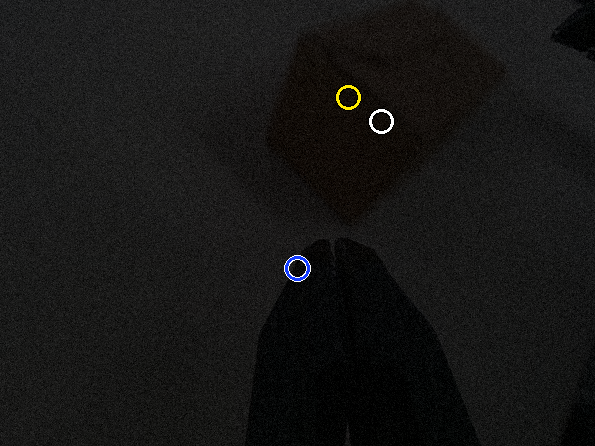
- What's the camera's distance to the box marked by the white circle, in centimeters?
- 15 centimetres
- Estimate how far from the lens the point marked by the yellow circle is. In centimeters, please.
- 16 centimetres
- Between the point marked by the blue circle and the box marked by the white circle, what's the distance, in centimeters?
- 10 centimetres
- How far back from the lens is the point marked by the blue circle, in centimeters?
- 8 centimetres
